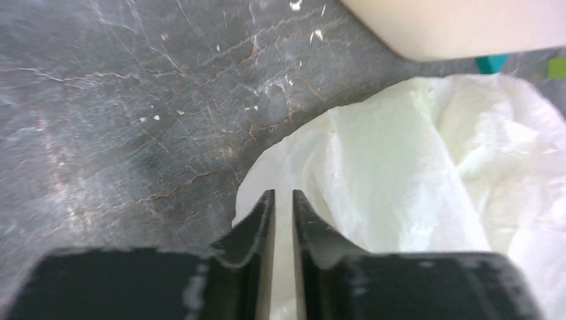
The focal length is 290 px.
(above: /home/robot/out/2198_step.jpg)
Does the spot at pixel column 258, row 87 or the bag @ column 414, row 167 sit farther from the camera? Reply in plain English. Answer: The more distant is the spot at pixel column 258, row 87.
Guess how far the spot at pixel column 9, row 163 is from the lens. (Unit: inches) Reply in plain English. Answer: It's about 5.3 inches away.
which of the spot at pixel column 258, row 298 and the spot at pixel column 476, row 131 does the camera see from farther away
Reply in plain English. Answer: It's the spot at pixel column 476, row 131.
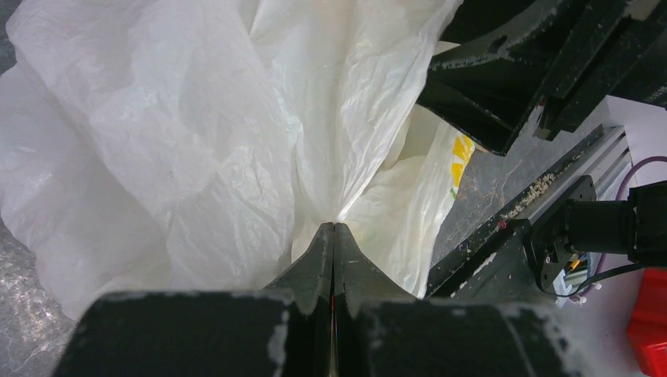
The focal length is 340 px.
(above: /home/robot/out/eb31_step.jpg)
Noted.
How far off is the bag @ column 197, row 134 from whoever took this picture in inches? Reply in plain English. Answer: 6.2 inches.
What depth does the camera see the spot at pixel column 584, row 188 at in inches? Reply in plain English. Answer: Its depth is about 18.2 inches.
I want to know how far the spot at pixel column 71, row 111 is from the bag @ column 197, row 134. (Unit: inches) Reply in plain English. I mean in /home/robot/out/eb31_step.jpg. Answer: Estimated: 2.0 inches.
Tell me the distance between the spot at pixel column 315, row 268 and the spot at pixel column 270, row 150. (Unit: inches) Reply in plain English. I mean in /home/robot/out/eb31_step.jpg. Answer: Somewhere around 3.3 inches.
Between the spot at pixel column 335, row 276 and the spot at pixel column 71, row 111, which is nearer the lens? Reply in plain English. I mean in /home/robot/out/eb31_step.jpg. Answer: The spot at pixel column 335, row 276, I think.
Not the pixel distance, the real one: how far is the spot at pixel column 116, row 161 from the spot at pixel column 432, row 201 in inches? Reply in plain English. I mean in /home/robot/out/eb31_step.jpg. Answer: Straight line: 7.0 inches.
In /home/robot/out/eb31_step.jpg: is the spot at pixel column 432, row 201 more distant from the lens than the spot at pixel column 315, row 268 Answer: yes
